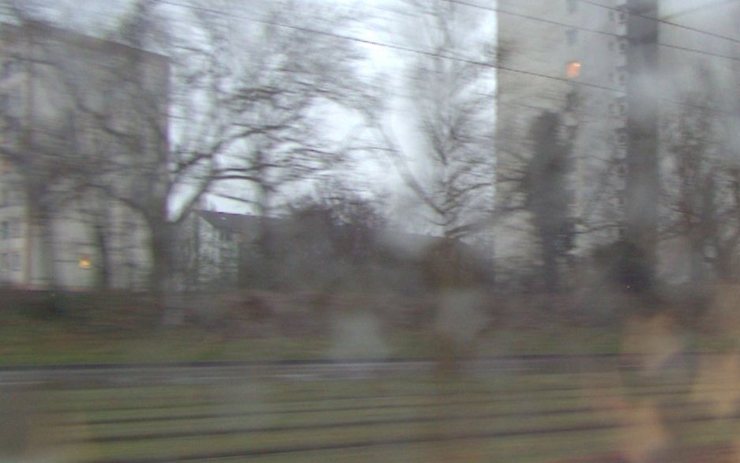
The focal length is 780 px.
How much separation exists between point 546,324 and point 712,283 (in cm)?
1179

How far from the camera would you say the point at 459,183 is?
5.75m

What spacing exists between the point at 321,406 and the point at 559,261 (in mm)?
25800

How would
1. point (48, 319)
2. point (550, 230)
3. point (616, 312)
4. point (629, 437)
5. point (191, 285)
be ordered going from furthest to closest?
point (550, 230), point (616, 312), point (191, 285), point (48, 319), point (629, 437)

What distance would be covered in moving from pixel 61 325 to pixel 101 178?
30.5 feet

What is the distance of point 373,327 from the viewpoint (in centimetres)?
2666

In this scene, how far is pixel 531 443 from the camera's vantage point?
7.31 metres

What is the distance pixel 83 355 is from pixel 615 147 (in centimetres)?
2352

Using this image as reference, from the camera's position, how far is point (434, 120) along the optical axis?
5.82 meters

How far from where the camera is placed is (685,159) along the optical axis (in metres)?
32.1

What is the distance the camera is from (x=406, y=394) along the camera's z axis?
12.3 metres

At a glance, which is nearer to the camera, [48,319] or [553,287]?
[48,319]

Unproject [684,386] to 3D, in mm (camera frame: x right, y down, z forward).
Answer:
(5489, 2591, 12815)

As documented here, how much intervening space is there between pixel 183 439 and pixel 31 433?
169cm

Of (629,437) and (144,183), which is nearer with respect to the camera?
(629,437)

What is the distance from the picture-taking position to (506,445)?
7.38 meters

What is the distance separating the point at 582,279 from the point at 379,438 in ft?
92.1

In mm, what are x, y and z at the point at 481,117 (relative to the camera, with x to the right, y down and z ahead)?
(827, -810, 5777)

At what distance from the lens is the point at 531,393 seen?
467 inches

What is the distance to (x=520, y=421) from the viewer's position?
8921mm

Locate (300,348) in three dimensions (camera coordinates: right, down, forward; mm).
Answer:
(-2016, 3382, 23882)

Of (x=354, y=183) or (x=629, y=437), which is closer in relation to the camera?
(x=629, y=437)

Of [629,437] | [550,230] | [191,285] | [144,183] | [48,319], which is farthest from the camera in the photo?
[144,183]
